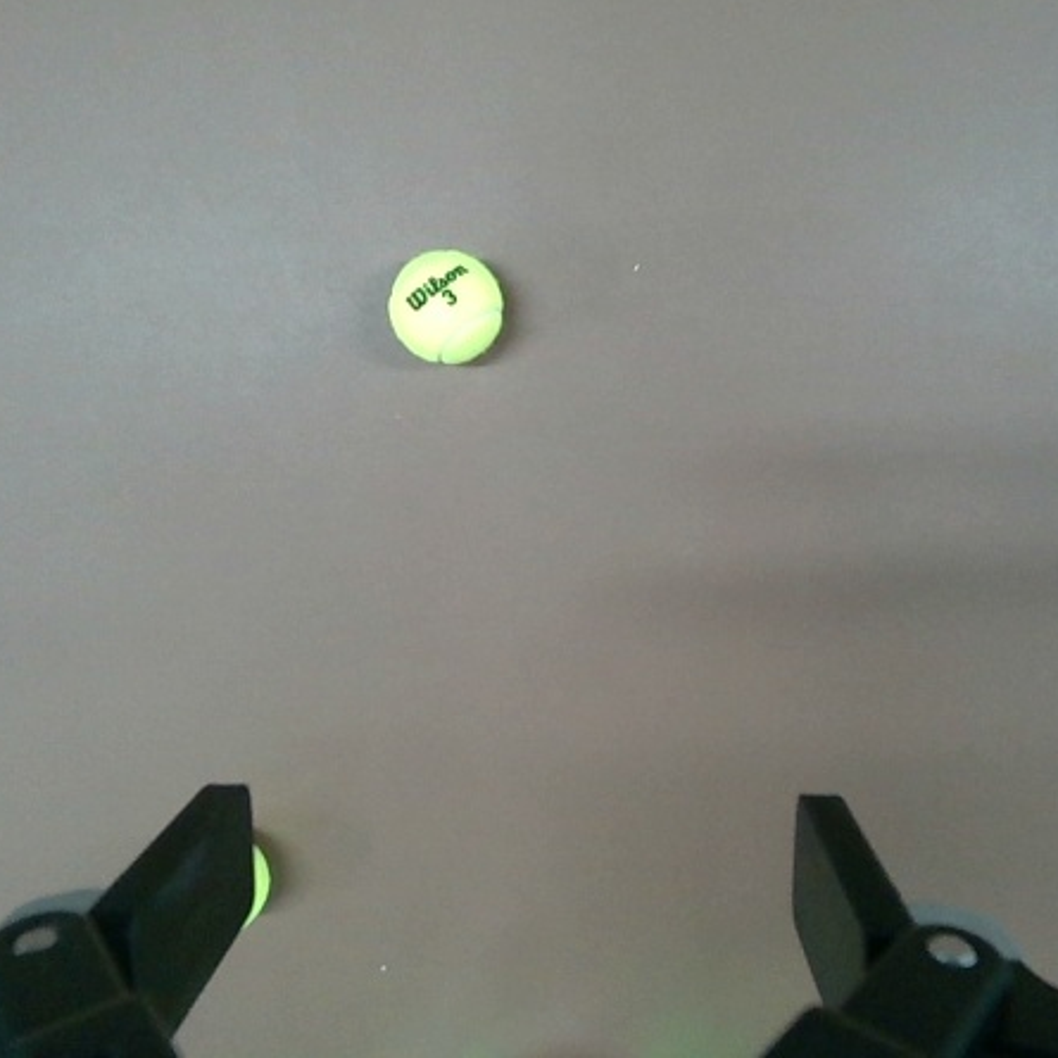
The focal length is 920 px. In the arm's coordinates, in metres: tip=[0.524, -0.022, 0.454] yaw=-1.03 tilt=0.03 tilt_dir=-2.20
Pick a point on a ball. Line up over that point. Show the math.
Ball: pixel (445, 296)
Going straight down, the gripper lands at: (560, 511)
Error right in the image ≈ -0.064 m
Error up in the image ≈ 0.136 m
Image right, in the arm's axes = (cos(yaw), sin(yaw)) = (cos(-1.03), sin(-1.03)) = (0.515, -0.857)
Image up, in the arm's axes = (-sin(yaw), cos(yaw)) = (0.857, 0.515)
Move = error right * image right + error up * image up = -0.064 * (0.515, -0.857) + 0.136 * (0.857, 0.515) = (0.084, 0.125) m
Target = tip + move = (0.524, -0.022) + (0.084, 0.125) = (0.608, 0.103) m
Length of the move = sqrt(0.084^2 + 0.125^2) = 0.151 m
Lined up before moving (within 0.02 m)? 0.151 >= 0.02, so no
